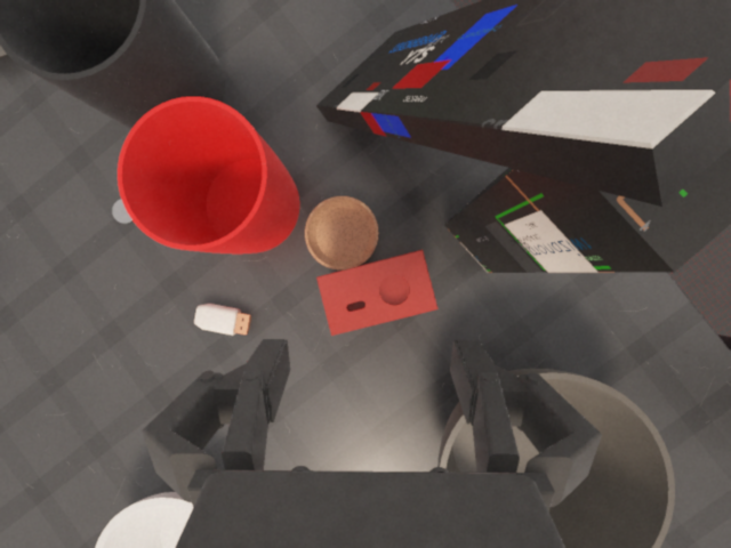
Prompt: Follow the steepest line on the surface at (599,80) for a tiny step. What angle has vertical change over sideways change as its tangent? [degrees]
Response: About 55°.

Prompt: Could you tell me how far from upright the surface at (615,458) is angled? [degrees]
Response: About 18°.

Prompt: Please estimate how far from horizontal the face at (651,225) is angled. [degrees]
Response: About 0°.

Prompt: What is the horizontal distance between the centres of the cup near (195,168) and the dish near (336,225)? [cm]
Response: About 7.0 cm.

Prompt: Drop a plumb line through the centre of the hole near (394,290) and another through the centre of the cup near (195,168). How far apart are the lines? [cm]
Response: About 11.7 cm.

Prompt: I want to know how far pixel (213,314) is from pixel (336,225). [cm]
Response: About 10.7 cm.

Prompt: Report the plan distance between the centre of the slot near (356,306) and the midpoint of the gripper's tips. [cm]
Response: About 1.8 cm.

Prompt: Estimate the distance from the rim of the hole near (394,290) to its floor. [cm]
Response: About 0.4 cm.

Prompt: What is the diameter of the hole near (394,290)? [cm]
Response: About 1.7 cm.

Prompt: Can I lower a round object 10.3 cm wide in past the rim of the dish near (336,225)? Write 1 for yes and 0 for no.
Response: 0

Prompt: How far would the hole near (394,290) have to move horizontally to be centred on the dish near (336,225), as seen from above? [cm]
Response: About 5.1 cm.

